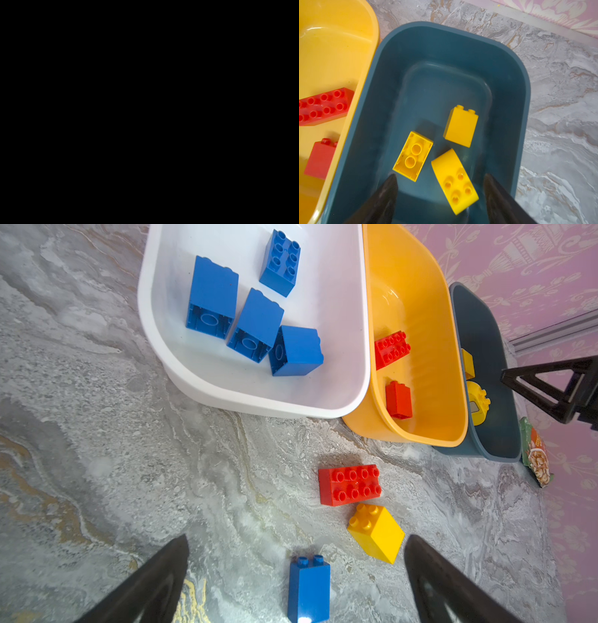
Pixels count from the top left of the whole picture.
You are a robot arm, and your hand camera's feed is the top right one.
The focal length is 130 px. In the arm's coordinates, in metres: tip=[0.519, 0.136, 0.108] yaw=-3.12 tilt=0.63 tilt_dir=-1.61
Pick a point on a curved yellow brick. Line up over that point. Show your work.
Curved yellow brick: pixel (454, 178)
Spot straight below the gripper: (436, 162)
Gap right in the picture ~ 0.020 m
Gap up in the picture ~ -0.014 m
Picture right, in the arm's axes = (cos(yaw), sin(yaw)) = (cos(-3.12), sin(-3.12)) = (-1.000, -0.022)
Picture up, in the arm's axes = (-sin(yaw), cos(yaw)) = (0.022, -1.000)
Move = gap right * picture right + gap up * picture up = 0.020 * (-1.000, -0.022) + (-0.014) * (0.022, -1.000) = (-0.020, 0.014) m
Goal = tip + move = (0.519, 0.136) + (-0.020, 0.014) = (0.499, 0.150) m
Distance to move = sqrt((-0.020)**2 + 0.014**2) = 0.024 m
Lined up already (within 0.02 m)? 0.024 >= 0.02, so no
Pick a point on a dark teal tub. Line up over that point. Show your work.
Dark teal tub: pixel (434, 38)
Spot straight below the gripper: (436, 162)
Gap right in the picture ~ -0.002 m
Gap up in the picture ~ 0.132 m
Picture right, in the arm's axes = (cos(yaw), sin(yaw)) = (cos(-3.12), sin(-3.12)) = (-1.000, -0.022)
Picture up, in the arm's axes = (-sin(yaw), cos(yaw)) = (0.022, -1.000)
Move = gap right * picture right + gap up * picture up = -0.002 * (-1.000, -0.022) + 0.132 * (0.022, -1.000) = (0.005, -0.132) m
Goal = tip + move = (0.519, 0.136) + (0.005, -0.132) = (0.524, 0.004) m
Distance to move = sqrt(0.005**2 + (-0.132)**2) = 0.132 m
Lined up already (within 0.02 m)? 0.132 >= 0.02, so no
